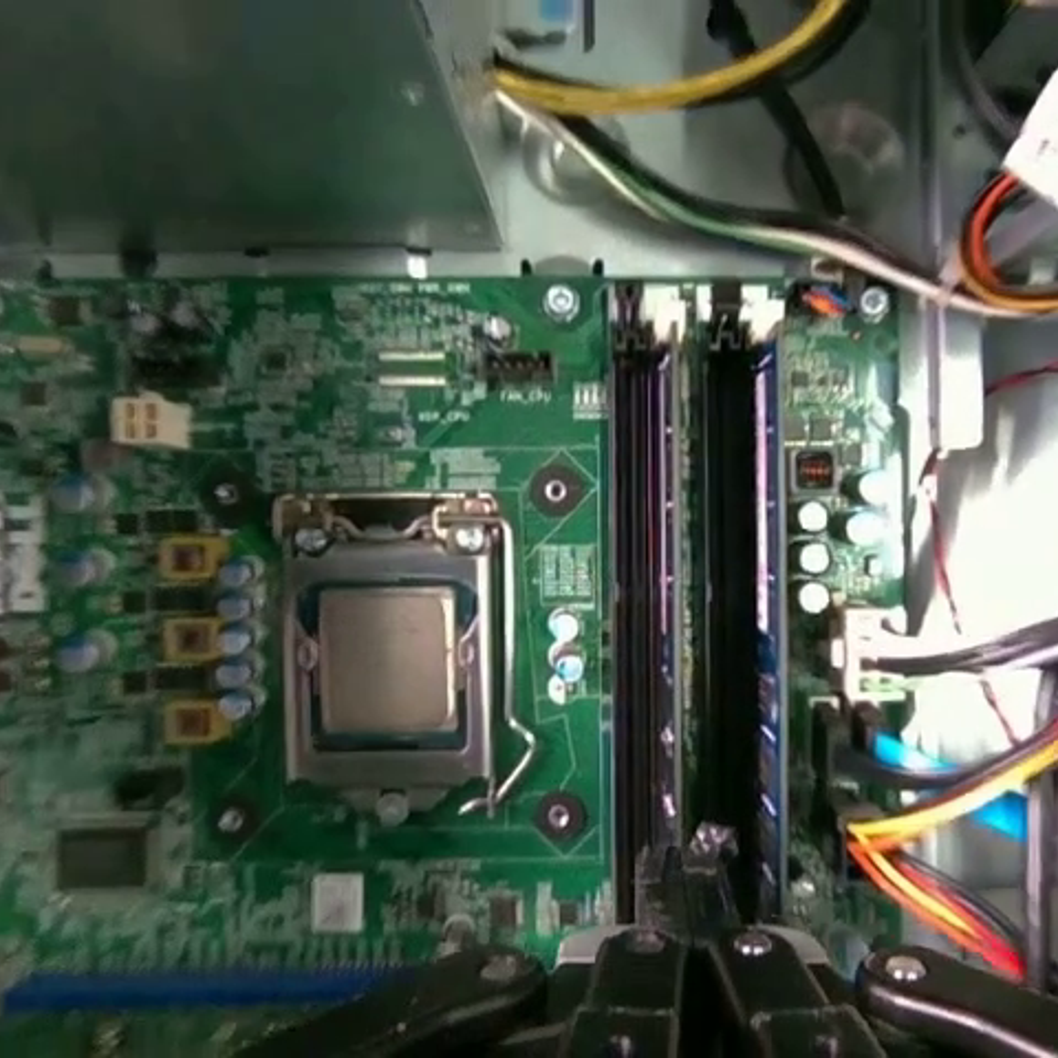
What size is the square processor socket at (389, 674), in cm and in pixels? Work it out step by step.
Physical size ≈ 3.4 cm
Edge pixels: (389, 587), (389, 737)
Size in the image = 737 - 587 = 150 px
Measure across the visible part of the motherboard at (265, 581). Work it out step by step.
Physical size ≈ 16.3 cm
Edge pixels: (263, 282), (269, 1005)
Size in the image = √((269 - 263)² + (1005 - 282)²) = 723 px
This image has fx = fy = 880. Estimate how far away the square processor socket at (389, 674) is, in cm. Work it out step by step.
Depth = focal length × physical size / size in the image = 880 × 3.4 / 150 = 19.9 cm
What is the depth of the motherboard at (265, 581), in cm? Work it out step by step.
Depth = focal length × physical size / size in the image = 880 × 16.3 / 723 = 19.8 cm
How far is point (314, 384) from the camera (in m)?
0.201
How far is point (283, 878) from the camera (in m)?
0.201
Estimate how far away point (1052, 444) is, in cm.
22.2
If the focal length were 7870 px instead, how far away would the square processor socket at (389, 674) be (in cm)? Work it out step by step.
Depth = focal length × physical size / size in the image = 7870 × 3.4 / 150 = 178.4 cm
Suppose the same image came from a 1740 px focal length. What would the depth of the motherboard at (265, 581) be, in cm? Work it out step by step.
Depth = focal length × physical size / size in the image = 1740 × 16.3 / 723 = 39.2 cm
